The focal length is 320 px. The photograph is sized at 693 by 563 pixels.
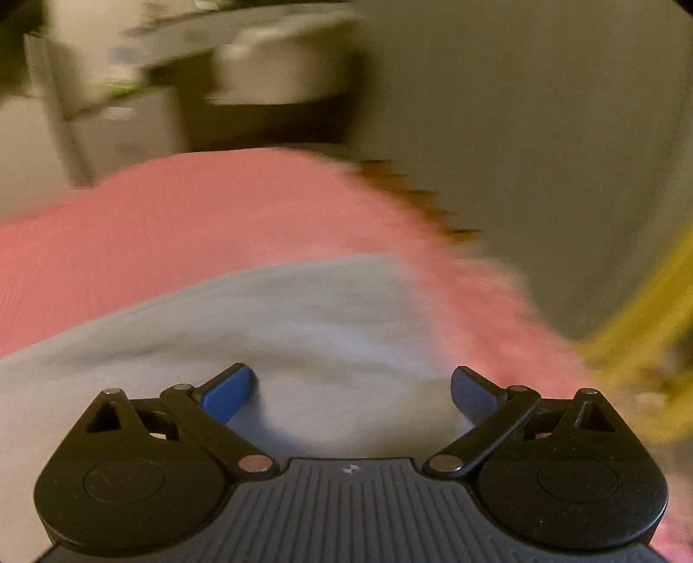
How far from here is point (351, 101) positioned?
50.27 inches

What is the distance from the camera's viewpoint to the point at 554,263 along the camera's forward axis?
2.285ft

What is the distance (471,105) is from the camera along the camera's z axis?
2.506ft

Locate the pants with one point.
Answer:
[303, 329]

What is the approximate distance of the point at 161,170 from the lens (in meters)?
0.352

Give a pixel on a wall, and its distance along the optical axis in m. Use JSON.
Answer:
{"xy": [542, 130], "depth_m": 0.597}

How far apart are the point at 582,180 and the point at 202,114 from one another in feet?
4.283

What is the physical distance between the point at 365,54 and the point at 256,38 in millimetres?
516

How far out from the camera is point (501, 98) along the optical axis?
0.663m

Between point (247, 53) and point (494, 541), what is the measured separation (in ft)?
3.779

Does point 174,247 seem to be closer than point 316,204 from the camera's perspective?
Yes

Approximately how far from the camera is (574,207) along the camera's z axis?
0.586m

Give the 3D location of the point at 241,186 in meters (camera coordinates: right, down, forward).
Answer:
(-0.119, -0.116, 0.316)

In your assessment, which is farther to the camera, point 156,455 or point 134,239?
point 134,239

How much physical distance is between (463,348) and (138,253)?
0.278 m

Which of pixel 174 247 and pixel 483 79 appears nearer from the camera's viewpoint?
pixel 174 247

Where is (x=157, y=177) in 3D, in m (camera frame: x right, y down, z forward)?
(-0.251, -0.151, 0.338)

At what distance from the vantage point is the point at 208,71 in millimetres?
915

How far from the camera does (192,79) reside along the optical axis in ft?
2.985
